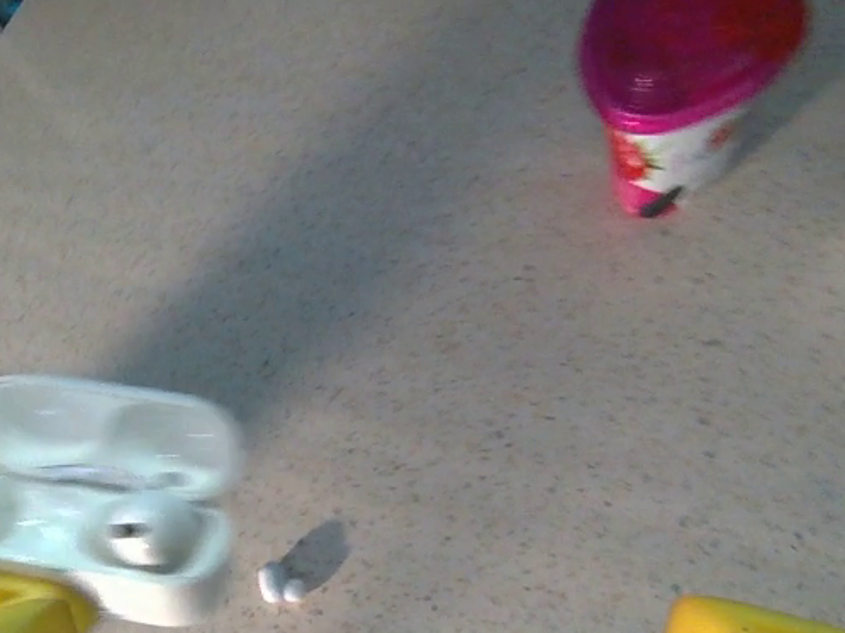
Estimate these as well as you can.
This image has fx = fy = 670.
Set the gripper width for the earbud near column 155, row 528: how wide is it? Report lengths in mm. 18 mm
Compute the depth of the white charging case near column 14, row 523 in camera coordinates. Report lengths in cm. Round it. 14 cm
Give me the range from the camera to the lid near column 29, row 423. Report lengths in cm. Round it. 14 cm
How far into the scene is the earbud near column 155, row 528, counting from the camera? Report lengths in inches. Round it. 5 in
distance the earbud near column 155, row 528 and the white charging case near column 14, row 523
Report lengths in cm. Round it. 3 cm
